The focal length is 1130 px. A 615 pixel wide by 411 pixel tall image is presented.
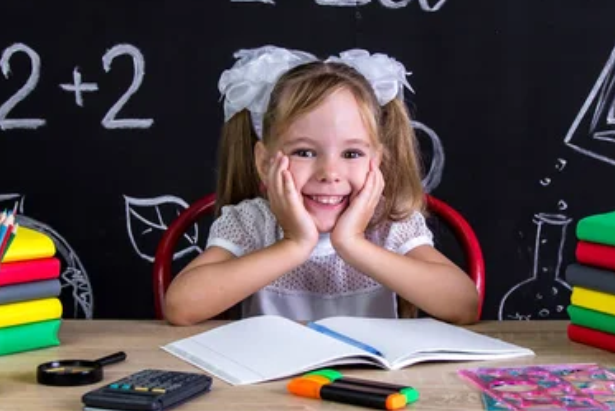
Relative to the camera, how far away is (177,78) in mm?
2694

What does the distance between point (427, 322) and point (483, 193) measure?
115 centimetres

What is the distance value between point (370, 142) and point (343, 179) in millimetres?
118

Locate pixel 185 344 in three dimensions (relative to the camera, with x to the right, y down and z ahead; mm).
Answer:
(-160, 182, 1484)

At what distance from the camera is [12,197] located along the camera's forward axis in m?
2.70

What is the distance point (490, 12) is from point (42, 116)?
1.10m

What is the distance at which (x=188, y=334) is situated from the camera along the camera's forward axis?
1610 mm

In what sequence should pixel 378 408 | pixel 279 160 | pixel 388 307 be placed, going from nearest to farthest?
1. pixel 378 408
2. pixel 279 160
3. pixel 388 307

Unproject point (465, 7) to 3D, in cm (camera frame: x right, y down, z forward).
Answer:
(38, -47, 271)

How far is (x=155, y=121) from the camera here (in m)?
2.69

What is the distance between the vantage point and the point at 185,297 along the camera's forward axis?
1746 mm

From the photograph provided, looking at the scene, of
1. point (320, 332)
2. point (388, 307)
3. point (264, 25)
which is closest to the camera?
point (320, 332)

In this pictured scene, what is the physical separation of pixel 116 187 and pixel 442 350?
147cm

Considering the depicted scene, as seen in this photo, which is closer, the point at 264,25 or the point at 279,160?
the point at 279,160

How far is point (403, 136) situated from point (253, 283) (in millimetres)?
509

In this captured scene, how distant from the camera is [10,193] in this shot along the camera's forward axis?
2701 mm

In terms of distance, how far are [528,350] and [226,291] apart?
1.75 ft

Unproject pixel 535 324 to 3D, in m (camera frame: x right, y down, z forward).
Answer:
(0.34, 0.18, 1.70)

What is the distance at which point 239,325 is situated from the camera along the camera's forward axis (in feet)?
5.09

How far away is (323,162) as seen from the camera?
187 centimetres

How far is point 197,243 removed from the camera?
2.76 m

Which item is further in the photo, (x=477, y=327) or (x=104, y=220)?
(x=104, y=220)

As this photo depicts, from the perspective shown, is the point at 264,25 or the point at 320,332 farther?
the point at 264,25
